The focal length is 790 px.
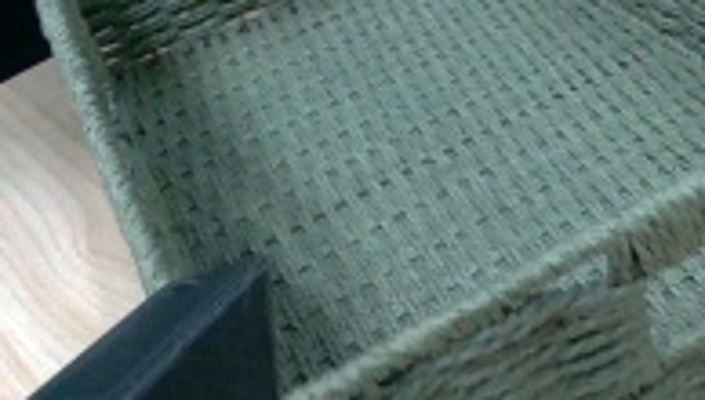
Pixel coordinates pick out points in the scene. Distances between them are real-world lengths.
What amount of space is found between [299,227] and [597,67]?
6.53 inches

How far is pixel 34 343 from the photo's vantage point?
1.143 feet

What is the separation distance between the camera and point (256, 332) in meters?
0.091

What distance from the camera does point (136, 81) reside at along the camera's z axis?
479mm

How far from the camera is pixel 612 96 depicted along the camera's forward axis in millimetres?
364

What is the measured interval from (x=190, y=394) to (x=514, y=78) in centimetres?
34.1

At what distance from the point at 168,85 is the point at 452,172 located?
0.189 metres

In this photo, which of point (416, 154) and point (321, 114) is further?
point (321, 114)

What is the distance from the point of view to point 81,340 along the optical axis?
341 mm

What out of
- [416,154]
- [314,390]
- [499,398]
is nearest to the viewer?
[314,390]

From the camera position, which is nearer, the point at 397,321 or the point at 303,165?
the point at 397,321

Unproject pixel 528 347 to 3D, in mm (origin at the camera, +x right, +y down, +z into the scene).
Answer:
(35, 29, 152)

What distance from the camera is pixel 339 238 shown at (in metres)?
0.340

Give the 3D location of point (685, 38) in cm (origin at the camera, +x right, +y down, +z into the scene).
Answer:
(16.5, -8.1, 37.7)

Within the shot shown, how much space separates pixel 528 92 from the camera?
38.2 centimetres

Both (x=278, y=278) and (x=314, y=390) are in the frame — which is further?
(x=278, y=278)

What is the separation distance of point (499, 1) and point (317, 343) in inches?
9.77

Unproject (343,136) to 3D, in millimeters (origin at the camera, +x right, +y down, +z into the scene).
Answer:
(-2, -30, 394)

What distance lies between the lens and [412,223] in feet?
1.099

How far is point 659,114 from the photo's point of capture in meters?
0.346

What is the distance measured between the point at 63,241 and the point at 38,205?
0.124ft

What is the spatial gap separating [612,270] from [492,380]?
32 millimetres

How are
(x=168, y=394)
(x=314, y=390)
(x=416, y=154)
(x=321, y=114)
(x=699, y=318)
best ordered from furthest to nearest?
(x=321, y=114)
(x=416, y=154)
(x=699, y=318)
(x=314, y=390)
(x=168, y=394)
